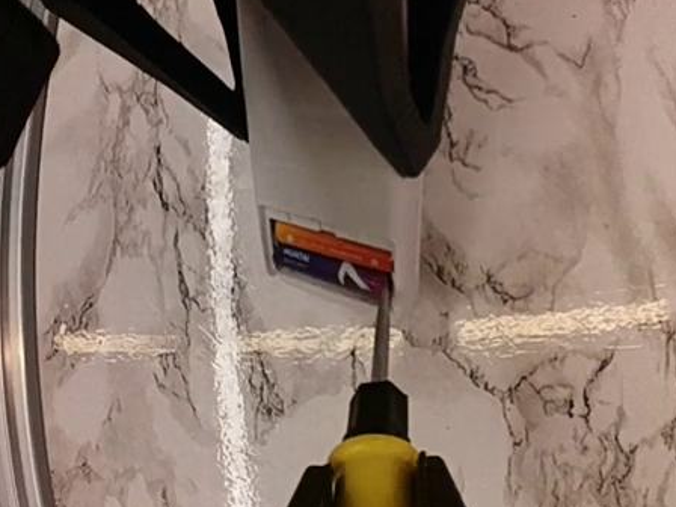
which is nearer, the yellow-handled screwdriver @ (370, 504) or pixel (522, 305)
The yellow-handled screwdriver @ (370, 504).
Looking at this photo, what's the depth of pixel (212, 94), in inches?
Approximately 5.5 in.
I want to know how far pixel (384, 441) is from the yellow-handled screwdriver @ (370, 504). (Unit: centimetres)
Approximately 1.4 cm.
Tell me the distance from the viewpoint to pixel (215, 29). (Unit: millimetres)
Approximately 220 mm.
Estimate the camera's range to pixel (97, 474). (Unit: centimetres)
Approximately 20.8 cm.
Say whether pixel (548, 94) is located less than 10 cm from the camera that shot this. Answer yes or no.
No.
